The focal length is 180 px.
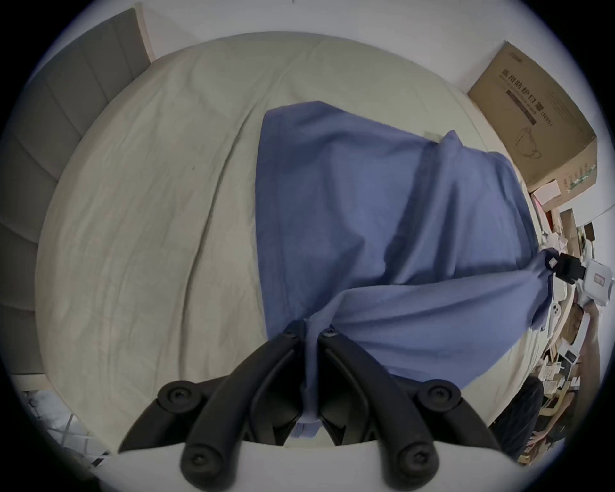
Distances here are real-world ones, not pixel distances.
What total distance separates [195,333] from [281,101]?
0.919 ft

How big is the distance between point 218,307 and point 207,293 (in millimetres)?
15

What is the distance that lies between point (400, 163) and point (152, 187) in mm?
282

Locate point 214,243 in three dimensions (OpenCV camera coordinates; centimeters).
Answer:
(-7.7, -0.2, 13.8)

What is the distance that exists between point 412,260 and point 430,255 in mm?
28

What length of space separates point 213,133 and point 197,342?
8.55 inches

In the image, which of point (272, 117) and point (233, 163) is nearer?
point (233, 163)

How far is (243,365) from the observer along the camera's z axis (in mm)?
63

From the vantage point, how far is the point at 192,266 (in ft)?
0.43

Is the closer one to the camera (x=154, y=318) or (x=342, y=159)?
(x=154, y=318)

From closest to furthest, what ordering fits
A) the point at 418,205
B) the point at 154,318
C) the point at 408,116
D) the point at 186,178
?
the point at 154,318, the point at 186,178, the point at 418,205, the point at 408,116

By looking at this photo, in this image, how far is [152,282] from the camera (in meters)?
0.12

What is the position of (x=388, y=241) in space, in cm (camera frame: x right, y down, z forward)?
(7.9, -0.5, 16.8)

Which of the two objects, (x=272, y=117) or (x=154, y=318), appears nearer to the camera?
(x=154, y=318)

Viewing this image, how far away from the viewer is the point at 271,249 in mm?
149

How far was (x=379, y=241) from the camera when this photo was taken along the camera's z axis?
165 millimetres

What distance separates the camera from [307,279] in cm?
14.9

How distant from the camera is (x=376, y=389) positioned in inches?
1.89

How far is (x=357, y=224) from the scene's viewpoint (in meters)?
0.16

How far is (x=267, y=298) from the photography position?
0.14 metres

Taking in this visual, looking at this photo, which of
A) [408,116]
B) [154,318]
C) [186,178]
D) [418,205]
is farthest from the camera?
[408,116]

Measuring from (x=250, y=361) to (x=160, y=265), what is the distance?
0.13 metres

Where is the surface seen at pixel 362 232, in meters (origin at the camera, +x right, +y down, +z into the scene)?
(0.050, -0.013, 0.163)
